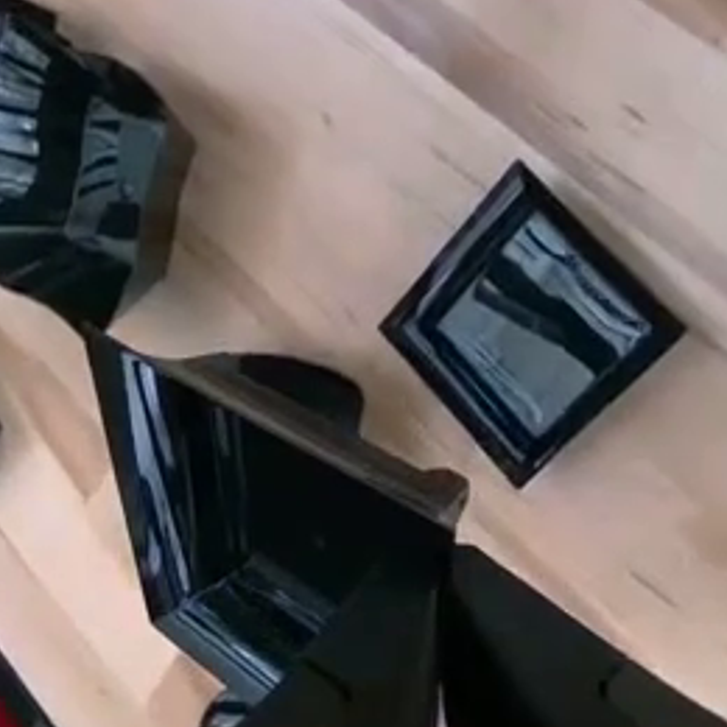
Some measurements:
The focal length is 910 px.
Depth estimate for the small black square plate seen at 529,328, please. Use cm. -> Around 24.3 cm.
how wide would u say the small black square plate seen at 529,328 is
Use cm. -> Approximately 6.1 cm.
